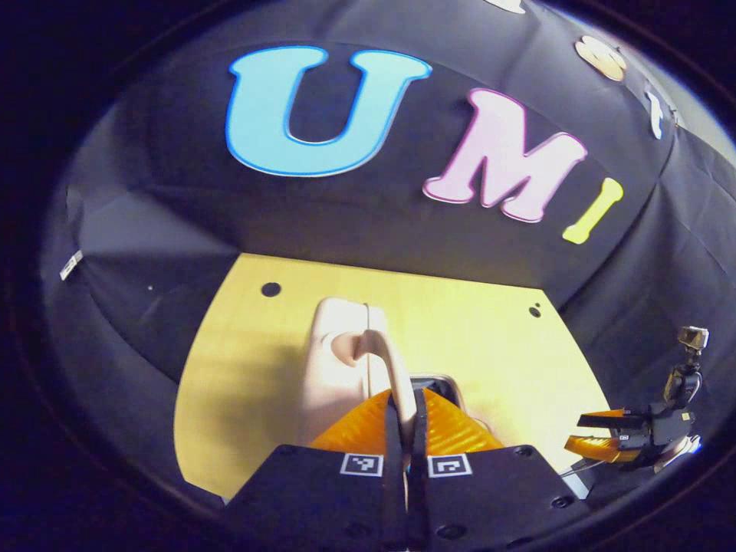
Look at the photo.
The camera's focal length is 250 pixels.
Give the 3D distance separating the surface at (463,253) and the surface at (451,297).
Approximately 6.4 inches.
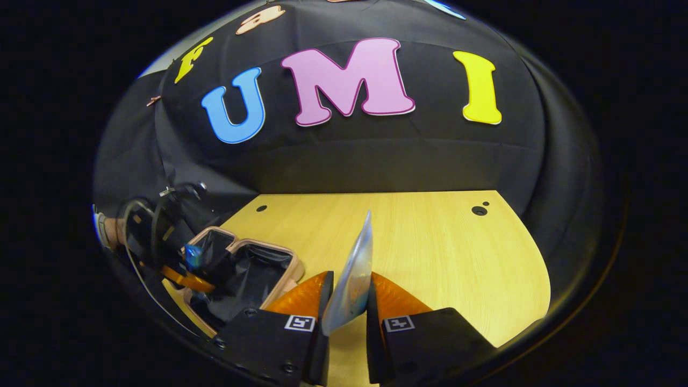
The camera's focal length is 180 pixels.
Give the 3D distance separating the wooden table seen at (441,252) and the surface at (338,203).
Approximately 15.2 inches.
